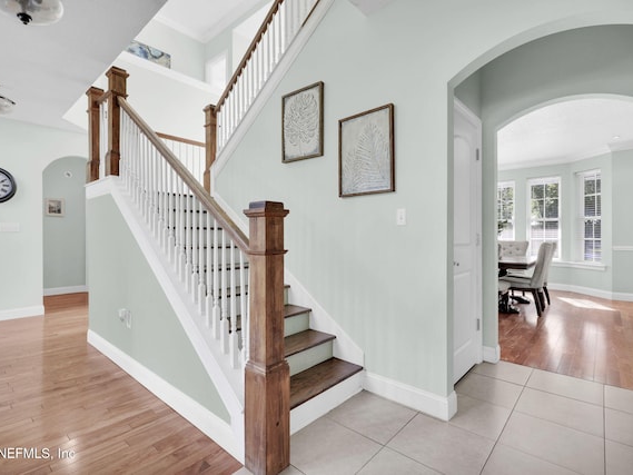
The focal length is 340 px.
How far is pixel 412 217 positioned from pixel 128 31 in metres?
2.53

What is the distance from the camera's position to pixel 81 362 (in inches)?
114

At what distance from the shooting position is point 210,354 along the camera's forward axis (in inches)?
75.0

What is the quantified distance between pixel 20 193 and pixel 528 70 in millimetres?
5980

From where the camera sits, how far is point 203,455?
1.72 m

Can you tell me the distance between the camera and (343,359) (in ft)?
8.31

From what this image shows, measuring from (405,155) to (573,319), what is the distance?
12.9ft

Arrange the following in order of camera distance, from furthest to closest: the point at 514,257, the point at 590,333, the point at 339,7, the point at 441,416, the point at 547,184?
the point at 547,184
the point at 514,257
the point at 590,333
the point at 339,7
the point at 441,416

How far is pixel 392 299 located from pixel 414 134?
3.62 feet

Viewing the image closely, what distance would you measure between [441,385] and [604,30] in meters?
2.68

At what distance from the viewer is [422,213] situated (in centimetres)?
216

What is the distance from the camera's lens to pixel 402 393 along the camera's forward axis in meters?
2.24

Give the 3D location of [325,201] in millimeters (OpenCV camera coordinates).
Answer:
(69, -282, 2659)

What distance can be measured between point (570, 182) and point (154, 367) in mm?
7741

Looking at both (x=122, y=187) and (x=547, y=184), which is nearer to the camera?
(x=122, y=187)

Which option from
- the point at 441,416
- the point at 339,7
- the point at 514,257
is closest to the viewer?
the point at 441,416

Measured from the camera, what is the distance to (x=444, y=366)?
208 centimetres

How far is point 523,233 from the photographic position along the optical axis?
727 centimetres

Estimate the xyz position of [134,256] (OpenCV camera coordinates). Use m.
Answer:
(-1.44, 0.15, 2.61)

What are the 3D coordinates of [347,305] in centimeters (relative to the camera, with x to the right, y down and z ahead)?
(23, 51, 254)

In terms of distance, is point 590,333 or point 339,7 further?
point 590,333

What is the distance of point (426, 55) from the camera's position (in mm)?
2133

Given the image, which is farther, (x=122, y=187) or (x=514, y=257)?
(x=514, y=257)
